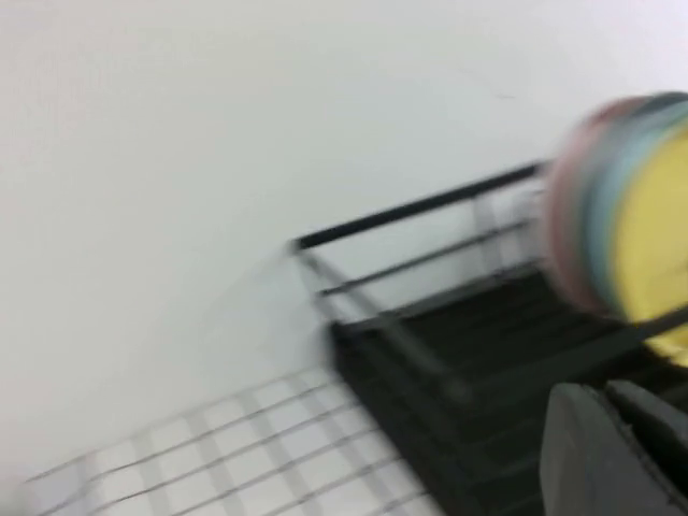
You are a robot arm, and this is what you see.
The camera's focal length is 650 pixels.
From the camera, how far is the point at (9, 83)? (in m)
0.427 meters
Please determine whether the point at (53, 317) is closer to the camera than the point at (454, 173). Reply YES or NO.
YES
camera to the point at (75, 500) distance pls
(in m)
0.497 meters
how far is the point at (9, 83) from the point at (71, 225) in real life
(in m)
0.103 meters
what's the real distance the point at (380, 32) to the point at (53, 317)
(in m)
0.336 meters
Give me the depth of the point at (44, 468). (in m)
0.529 meters
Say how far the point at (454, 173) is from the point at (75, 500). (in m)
0.416 meters
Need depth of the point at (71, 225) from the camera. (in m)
0.474 meters
